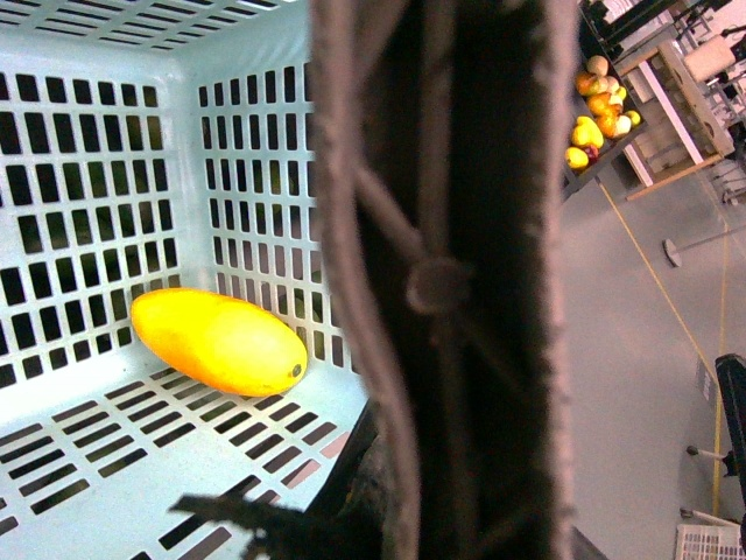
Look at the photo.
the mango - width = 56 millimetres
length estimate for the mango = 118 millimetres
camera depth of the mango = 278 millimetres
